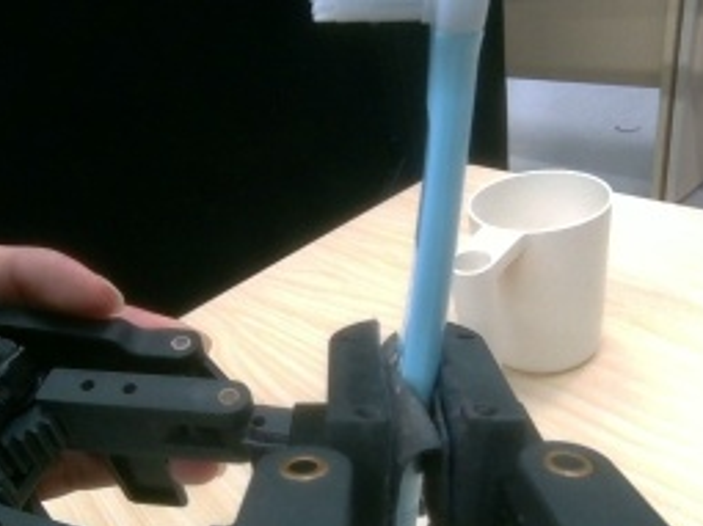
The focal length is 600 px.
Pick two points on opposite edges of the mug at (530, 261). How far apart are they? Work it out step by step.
Physical size: about 11.6 cm
Edge pixels: (520, 369), (539, 172)
Size in the image = sqrt((539 - 520)^2 + (369 - 172)^2) = 198 px
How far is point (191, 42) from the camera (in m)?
0.604
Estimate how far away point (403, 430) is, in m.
0.087
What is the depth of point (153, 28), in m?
0.577
